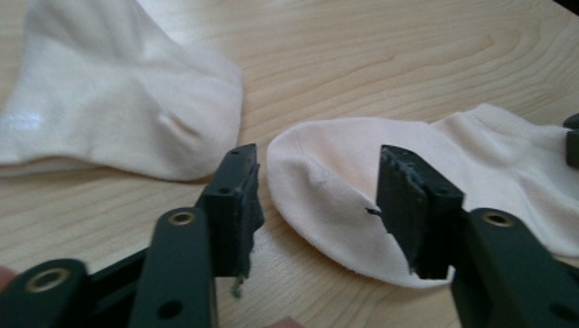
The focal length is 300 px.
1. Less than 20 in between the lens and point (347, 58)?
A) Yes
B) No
A) Yes
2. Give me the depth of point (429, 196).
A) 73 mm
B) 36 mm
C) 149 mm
A) 73 mm
